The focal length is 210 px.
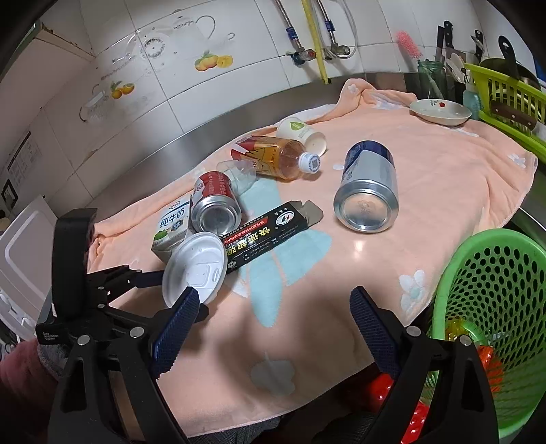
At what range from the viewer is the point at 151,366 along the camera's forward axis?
58 millimetres

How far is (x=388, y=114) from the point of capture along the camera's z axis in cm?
43.2

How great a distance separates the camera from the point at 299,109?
53.0 centimetres

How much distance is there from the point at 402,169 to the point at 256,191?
237mm

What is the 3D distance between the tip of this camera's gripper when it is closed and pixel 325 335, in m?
0.064

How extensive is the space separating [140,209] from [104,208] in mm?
139

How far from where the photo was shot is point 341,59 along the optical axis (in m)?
0.495

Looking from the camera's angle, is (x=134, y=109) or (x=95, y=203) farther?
(x=95, y=203)

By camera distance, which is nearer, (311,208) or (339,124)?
(311,208)

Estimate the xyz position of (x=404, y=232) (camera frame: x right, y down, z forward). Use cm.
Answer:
(13.8, 0.0, 18.7)

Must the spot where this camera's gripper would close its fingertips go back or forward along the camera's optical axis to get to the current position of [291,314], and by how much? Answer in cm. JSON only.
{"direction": "forward", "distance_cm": 4.3}

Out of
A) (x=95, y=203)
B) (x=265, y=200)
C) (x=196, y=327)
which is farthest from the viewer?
(x=95, y=203)

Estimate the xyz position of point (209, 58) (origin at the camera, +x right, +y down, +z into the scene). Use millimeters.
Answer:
(-162, -445, 383)

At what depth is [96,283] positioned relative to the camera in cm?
15.4

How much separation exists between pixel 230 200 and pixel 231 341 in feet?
0.533

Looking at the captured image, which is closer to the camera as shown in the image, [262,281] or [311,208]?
[262,281]

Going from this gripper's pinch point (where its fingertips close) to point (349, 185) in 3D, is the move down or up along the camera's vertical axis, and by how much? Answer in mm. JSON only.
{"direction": "up", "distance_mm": 78}

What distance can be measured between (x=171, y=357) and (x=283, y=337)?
107 millimetres

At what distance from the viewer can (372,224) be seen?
7.45 inches

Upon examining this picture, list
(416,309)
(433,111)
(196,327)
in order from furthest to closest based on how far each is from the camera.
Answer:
1. (433,111)
2. (196,327)
3. (416,309)

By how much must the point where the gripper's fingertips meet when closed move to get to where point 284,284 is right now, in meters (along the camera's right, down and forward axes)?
(0.011, 0.013, 0.069)

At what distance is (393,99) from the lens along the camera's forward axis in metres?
0.469

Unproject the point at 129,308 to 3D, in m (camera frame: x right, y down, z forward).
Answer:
(-0.208, 0.110, 0.239)

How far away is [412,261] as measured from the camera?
0.163m

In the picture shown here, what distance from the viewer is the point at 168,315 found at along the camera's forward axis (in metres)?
0.083

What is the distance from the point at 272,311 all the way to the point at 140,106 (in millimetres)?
550

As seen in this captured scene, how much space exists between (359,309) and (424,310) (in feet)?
0.421
